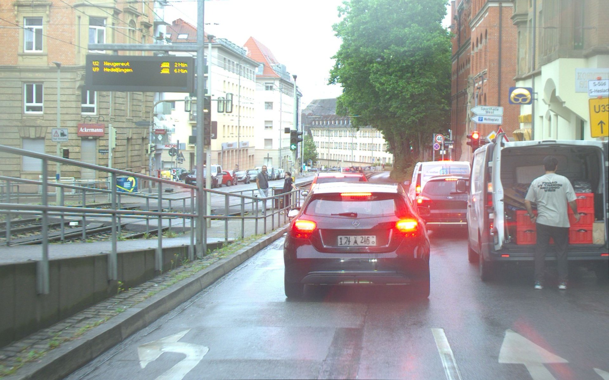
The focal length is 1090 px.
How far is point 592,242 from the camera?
14.8 metres

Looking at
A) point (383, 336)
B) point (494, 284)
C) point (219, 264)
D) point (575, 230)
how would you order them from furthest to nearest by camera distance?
point (219, 264)
point (494, 284)
point (575, 230)
point (383, 336)

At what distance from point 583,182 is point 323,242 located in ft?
19.4

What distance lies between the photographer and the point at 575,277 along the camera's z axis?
14210 millimetres

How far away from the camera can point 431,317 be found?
39.7ft

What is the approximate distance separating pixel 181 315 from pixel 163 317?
2.67 feet

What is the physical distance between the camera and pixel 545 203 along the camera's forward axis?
1421 cm

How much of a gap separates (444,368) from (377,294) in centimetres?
391

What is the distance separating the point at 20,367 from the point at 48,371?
0.86ft

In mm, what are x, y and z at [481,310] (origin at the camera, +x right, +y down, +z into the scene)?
(2074, 1427, 12574)

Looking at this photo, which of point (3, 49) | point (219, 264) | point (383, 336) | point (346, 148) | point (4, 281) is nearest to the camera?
point (4, 281)

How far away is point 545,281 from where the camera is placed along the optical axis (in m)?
14.1

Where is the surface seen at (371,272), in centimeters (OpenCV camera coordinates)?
(79, 99, 1242)

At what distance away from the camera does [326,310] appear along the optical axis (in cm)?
1261

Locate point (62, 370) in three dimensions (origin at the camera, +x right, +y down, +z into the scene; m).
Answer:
(-1.77, 1.35, 8.02)

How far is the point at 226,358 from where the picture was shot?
30.9ft

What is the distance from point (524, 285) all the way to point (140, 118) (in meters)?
60.1

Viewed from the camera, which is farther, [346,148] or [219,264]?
[219,264]

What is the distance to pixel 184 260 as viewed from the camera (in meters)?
15.2

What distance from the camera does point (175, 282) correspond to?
46.1ft

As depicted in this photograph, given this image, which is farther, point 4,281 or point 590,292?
point 590,292

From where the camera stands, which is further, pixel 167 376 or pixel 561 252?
pixel 561 252

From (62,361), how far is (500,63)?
62.3 metres
